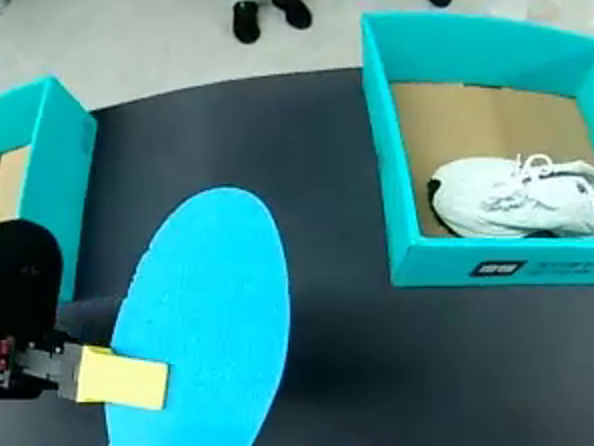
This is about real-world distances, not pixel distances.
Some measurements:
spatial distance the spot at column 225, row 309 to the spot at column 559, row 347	45.5 cm
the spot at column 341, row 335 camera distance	46.6 cm
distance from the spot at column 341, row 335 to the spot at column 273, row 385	30.7 cm
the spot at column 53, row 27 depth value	201.4 cm
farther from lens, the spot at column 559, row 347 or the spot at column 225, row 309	The spot at column 559, row 347
